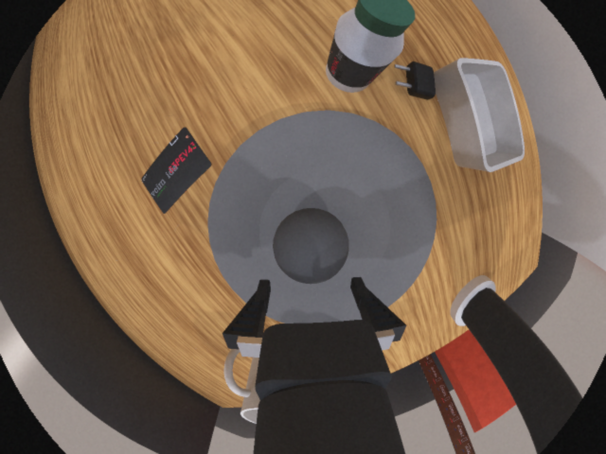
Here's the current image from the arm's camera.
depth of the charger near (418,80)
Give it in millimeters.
131mm

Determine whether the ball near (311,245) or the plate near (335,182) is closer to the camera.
the ball

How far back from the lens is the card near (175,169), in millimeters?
179mm

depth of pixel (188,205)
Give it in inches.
7.6in

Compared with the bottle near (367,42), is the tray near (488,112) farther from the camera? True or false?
true

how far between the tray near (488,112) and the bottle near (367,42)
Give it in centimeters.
20.5cm

